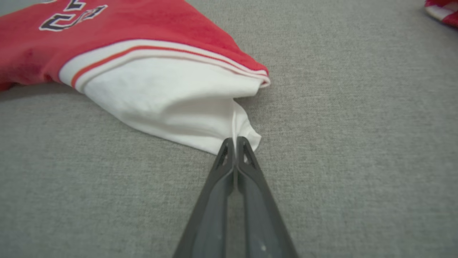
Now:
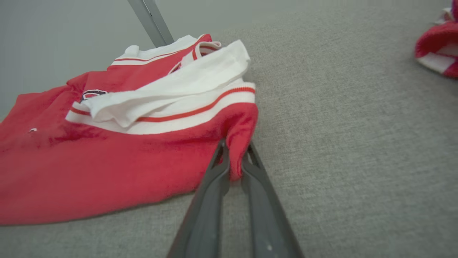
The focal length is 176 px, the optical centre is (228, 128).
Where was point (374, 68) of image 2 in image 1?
[392, 9]
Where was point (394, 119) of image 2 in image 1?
[400, 39]
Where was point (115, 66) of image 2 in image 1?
out of view
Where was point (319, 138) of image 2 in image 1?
[344, 41]
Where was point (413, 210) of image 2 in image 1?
[405, 87]
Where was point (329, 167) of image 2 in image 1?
[349, 58]
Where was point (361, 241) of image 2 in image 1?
[367, 97]
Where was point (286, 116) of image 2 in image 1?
[319, 26]
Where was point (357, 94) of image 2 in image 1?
[376, 21]
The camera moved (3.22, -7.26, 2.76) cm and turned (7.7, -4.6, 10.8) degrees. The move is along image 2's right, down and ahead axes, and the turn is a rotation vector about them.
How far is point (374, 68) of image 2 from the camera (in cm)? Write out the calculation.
In image 1: (392, 9)
Lens distortion: too large to triangulate
Depth ≈ 13.3 cm
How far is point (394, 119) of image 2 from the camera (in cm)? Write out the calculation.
In image 1: (400, 39)
Lens distortion: too large to triangulate
Depth ≈ 10.5 cm
